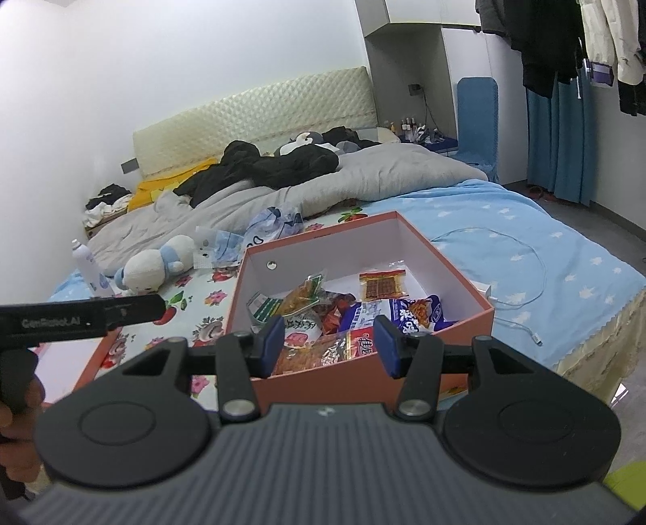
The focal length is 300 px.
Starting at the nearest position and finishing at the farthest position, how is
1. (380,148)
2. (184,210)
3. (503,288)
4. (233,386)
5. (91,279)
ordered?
(233,386) → (503,288) → (91,279) → (184,210) → (380,148)

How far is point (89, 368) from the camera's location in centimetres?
44.6

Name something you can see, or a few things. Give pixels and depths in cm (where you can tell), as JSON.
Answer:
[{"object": "spray bottle", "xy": [91, 271], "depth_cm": 60.3}, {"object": "red square packet", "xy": [382, 285], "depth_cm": 55.8}, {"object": "pink cardboard box", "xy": [452, 323]}, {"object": "white cable", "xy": [544, 272]}]

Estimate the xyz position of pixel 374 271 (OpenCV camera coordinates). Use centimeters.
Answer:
(9.7, 4.4, 60.9)

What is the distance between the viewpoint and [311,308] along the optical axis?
1.592ft

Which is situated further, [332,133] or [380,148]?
[332,133]

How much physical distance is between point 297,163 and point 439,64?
1.408 m

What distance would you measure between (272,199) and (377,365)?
0.737 meters

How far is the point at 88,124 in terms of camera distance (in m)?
1.696

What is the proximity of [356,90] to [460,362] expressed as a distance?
2216mm

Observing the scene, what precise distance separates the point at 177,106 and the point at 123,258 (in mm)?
1534

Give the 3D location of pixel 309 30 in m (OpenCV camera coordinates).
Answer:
(-0.121, -1.595, 1.755)

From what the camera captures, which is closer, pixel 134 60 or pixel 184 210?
pixel 184 210

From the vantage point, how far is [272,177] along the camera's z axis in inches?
41.32

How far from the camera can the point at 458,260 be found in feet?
1.893

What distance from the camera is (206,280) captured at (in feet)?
2.365

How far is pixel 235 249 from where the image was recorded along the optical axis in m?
0.803

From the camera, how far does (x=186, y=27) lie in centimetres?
157.9
